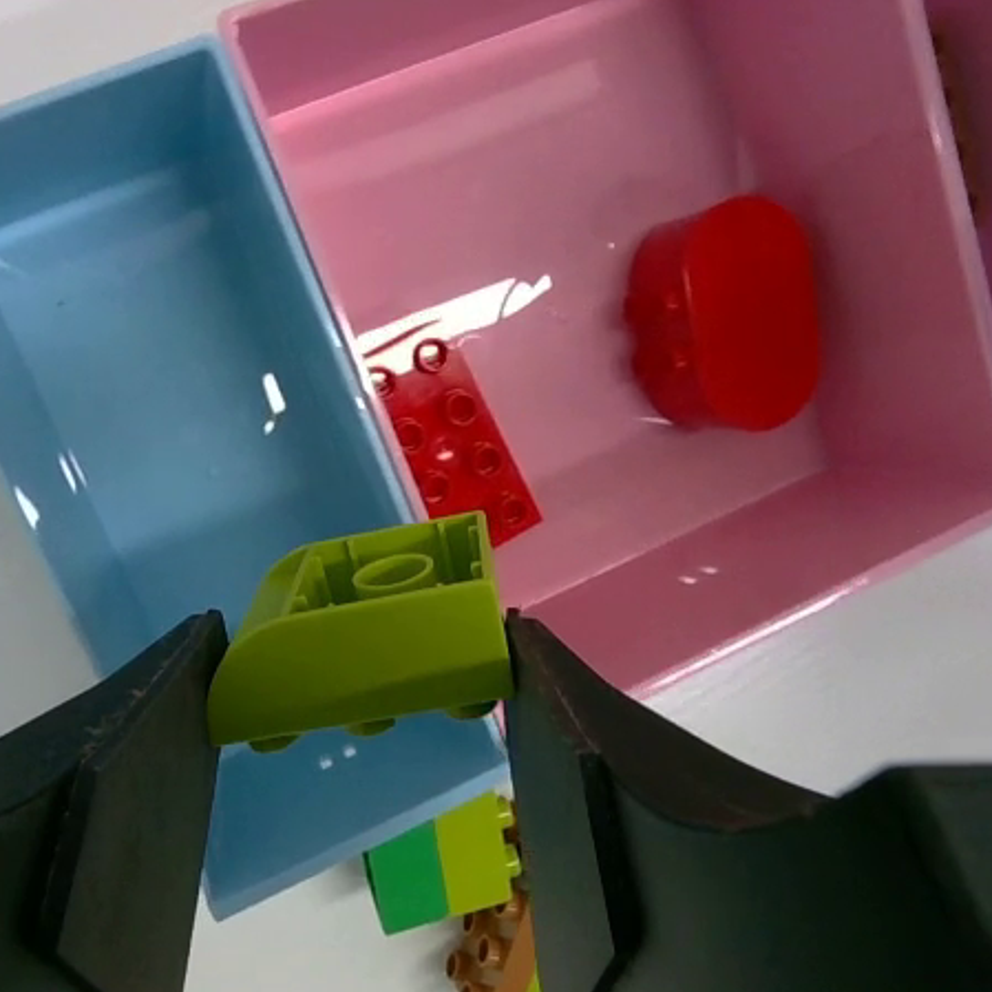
After spinning the image half a turn, is the light blue tray at (96, 248) on the right-hand side?
yes
To retreat from the light blue tray at (96, 248), should a gripper at the image's centre head right or left in the picture?
right
